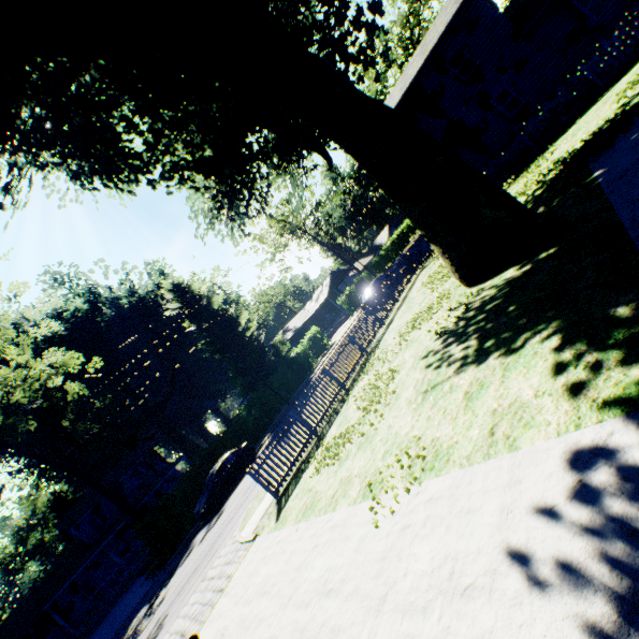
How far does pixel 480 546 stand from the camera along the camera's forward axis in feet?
10.9

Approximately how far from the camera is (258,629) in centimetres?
568

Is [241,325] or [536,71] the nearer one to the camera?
[536,71]

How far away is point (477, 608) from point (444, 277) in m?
12.0

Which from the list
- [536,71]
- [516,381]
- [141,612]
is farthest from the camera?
[536,71]

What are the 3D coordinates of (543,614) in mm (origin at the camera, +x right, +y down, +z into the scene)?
(1587, 2091, 2471)

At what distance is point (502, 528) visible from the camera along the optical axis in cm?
326

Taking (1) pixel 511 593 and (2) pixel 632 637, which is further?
(1) pixel 511 593

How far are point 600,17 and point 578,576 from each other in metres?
25.3

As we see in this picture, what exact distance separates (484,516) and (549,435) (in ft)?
3.48

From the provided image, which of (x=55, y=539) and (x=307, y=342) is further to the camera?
(x=55, y=539)

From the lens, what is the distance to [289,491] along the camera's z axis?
10.1m

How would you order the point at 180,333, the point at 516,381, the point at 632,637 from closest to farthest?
the point at 632,637
the point at 516,381
the point at 180,333

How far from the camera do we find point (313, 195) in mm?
68199

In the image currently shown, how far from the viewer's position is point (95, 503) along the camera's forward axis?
3493cm

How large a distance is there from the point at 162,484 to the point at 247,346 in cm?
1967

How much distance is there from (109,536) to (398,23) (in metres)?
58.1

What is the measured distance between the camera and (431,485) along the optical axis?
4.64m

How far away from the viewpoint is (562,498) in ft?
9.80

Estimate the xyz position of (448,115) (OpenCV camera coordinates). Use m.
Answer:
(8.19, -12.99, 22.03)

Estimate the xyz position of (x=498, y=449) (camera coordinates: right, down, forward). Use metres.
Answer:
(2.10, 1.52, 4.07)

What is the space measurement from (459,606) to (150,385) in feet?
199

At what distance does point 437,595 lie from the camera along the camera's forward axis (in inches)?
130
